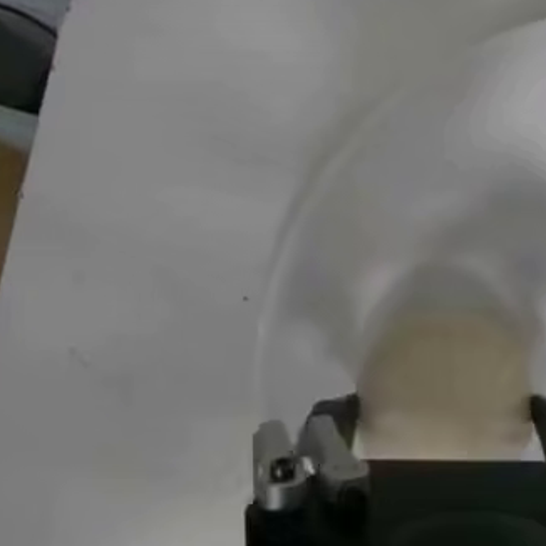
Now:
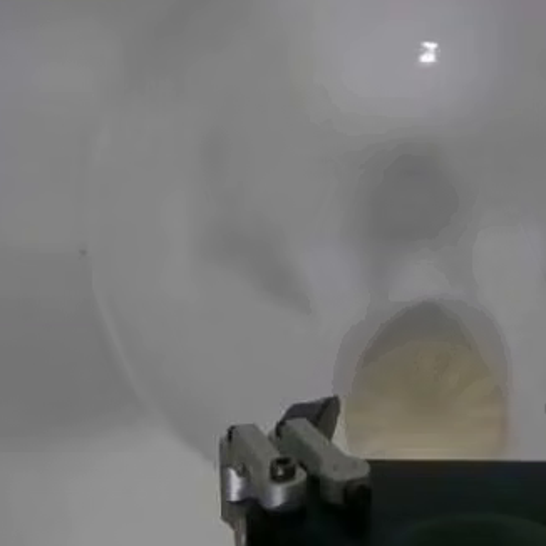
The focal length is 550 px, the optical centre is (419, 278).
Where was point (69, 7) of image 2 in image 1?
[322, 33]
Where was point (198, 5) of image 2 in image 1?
[460, 73]
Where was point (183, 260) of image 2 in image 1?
[350, 345]
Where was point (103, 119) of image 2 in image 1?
[316, 165]
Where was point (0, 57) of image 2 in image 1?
[236, 67]
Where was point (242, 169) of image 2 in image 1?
[444, 267]
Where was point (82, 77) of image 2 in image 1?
[310, 113]
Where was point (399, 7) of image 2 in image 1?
out of view
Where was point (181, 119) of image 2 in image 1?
[400, 194]
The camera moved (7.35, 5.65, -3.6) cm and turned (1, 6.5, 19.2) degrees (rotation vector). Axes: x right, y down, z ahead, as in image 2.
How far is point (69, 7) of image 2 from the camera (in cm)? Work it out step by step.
Match in image 1: (322, 33)
Lens distortion: small
With the camera's turn undone = (322, 33) rotated by (-1, -6.5, -19.2) degrees = (181, 93)
Disparity in x = 181 - 69 = 112 px
Pixels from centre = 181 - 419 = -238 px
Depth = (focal length × move right - pixels from centre × move ahead) / disparity = (550 × 7.35 - (-238) × (-3.6)) / 112 = (4042.5 - 856.8) / 112 = 3185.7 / 112 = 28.4 cm
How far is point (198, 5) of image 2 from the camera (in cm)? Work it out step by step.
Match in image 1: (460, 73)
Lens distortion: small
With the camera's turn undone = (460, 73) rotated by (-1, -6.5, -19.2) degrees = (331, 91)
Disparity in x = 331 - 198 = 133 px
Pixels from centre = 331 - 419 = -88 px
Depth = (focal length × move right - pixels from centre × move ahead) / disparity = (550 × 7.35 - (-88) × (-3.6)) / 133 = (4042.5 - 316.8) / 133 = 3725.7 / 133 = 28.0 cm
